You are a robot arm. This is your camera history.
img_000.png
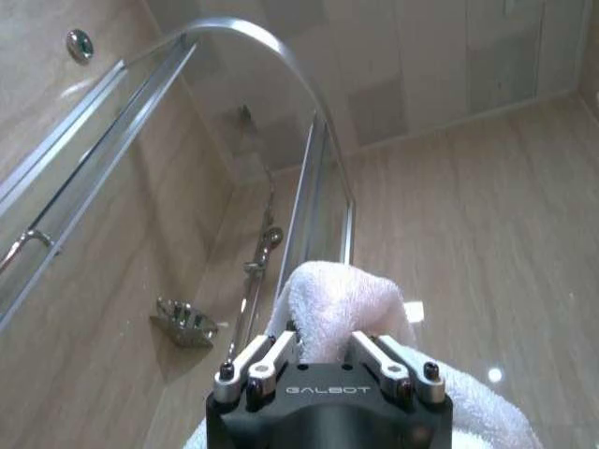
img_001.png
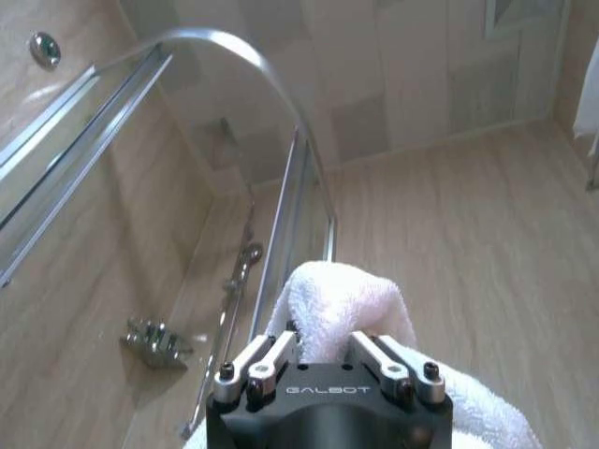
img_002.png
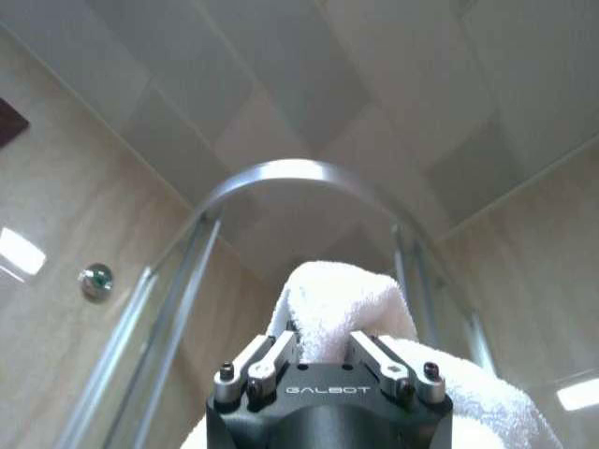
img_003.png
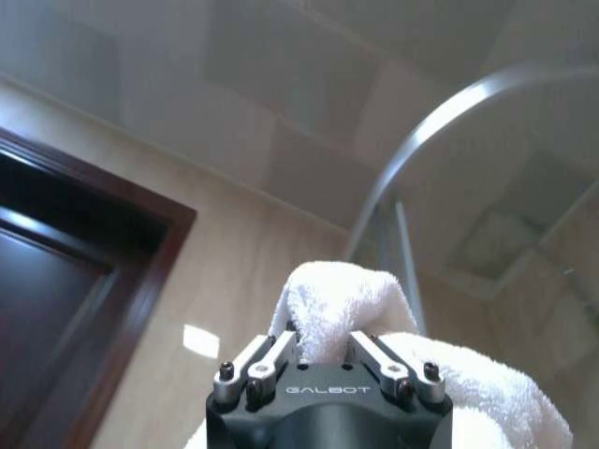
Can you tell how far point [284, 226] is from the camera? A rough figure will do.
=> Approx. 1.3 metres.
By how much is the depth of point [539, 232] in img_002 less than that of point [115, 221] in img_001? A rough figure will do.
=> 0.3 metres.
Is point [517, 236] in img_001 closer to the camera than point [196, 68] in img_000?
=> Yes.
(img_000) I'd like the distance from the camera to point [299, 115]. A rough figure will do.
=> Approx. 1.8 metres.
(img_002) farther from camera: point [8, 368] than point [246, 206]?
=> No.
